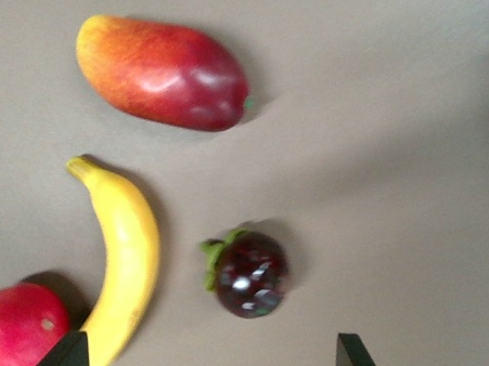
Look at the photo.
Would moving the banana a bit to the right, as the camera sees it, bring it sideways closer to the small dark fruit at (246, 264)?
Yes

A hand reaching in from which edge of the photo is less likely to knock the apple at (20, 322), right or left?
Right

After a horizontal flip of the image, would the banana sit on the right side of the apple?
No

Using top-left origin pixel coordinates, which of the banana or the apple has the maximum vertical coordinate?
The apple

